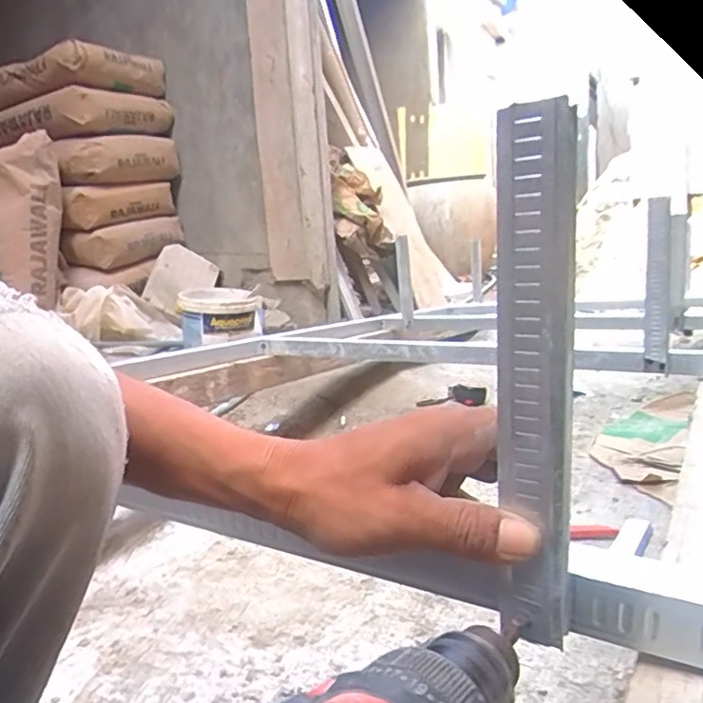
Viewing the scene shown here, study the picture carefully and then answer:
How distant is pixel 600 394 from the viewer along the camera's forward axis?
1.551m

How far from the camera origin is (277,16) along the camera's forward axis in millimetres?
2061

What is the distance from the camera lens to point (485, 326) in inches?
57.87

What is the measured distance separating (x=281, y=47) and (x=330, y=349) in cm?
144.0

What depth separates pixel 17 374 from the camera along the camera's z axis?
0.196m

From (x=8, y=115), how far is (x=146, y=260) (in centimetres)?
71.1

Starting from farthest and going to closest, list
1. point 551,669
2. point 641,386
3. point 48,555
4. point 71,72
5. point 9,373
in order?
1. point 71,72
2. point 641,386
3. point 551,669
4. point 48,555
5. point 9,373

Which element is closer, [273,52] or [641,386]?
[641,386]

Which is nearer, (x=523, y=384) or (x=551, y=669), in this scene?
(x=523, y=384)

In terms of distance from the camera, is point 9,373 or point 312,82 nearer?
point 9,373

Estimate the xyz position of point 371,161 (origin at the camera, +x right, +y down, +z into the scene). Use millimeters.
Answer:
(89, -824, 2619)

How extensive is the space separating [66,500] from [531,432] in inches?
7.07

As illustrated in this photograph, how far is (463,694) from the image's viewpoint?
6.71 inches

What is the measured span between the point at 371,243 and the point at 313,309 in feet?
1.422

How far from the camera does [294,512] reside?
26.6 cm

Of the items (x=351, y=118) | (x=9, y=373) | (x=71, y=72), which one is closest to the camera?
(x=9, y=373)

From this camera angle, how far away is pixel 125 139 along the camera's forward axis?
6.727 feet

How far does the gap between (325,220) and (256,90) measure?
488mm

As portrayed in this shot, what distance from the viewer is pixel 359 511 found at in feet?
0.802

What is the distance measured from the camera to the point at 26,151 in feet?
5.878

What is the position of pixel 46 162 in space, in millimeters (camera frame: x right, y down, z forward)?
(-928, -573, 1829)

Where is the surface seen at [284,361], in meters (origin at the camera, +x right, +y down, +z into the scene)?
(-0.126, 0.019, 1.133)

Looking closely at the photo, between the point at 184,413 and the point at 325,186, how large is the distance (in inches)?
75.74
